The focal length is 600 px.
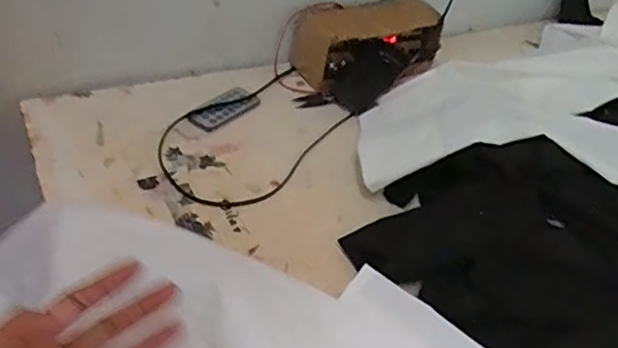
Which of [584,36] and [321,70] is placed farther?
[584,36]

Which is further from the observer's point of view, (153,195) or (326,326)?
(153,195)

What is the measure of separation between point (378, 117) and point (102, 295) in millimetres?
372

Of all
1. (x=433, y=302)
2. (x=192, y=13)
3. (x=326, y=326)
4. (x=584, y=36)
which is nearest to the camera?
(x=326, y=326)

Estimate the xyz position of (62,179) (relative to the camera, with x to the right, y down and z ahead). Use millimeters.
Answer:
(-226, 5, 554)

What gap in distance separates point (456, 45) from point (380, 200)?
1.180 feet

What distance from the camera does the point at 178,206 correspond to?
54.4 cm

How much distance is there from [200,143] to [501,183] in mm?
299

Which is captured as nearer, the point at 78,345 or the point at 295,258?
the point at 78,345

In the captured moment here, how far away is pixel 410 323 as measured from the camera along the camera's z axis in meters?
0.446

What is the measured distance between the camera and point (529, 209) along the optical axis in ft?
1.620

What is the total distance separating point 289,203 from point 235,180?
57mm

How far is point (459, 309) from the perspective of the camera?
18.80 inches

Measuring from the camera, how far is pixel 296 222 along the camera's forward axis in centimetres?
54.4

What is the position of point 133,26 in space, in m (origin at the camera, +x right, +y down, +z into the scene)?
(-0.175, -0.147, 0.599)

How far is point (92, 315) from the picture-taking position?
13.42 inches

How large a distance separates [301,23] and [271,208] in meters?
0.251

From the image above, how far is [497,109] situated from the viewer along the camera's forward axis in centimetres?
54.7

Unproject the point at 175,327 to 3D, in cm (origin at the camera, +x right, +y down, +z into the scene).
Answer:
(-7.8, 9.0, 35.2)

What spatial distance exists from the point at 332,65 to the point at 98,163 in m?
0.280

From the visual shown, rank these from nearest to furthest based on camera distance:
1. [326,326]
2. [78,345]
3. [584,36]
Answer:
[78,345], [326,326], [584,36]

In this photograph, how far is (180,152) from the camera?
1.953ft

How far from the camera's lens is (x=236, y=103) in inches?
25.93
